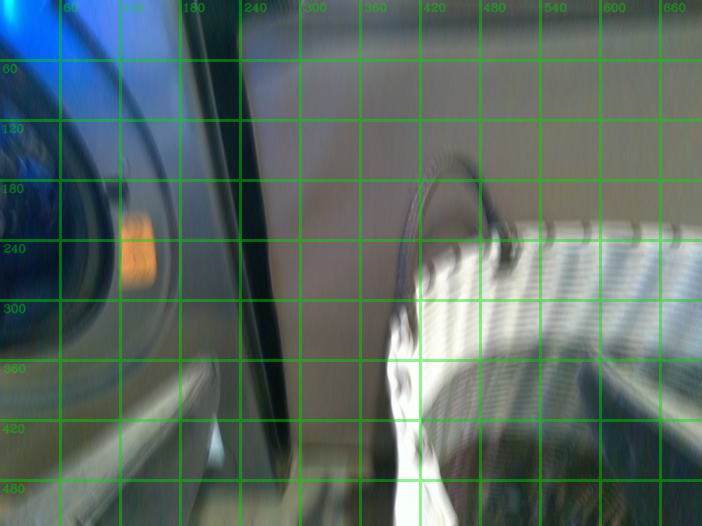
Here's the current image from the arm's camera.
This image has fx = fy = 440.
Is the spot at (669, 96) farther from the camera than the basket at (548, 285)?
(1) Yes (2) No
2
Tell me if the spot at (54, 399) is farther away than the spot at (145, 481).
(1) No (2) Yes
2
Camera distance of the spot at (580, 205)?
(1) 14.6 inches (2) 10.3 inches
1
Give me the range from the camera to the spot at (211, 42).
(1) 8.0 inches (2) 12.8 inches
2
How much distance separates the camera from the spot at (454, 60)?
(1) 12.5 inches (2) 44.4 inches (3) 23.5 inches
1
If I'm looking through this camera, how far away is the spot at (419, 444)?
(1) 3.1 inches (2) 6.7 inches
2
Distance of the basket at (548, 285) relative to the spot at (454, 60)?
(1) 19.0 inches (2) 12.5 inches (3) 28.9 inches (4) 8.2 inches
4
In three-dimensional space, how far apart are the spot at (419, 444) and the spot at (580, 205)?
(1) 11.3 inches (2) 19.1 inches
1
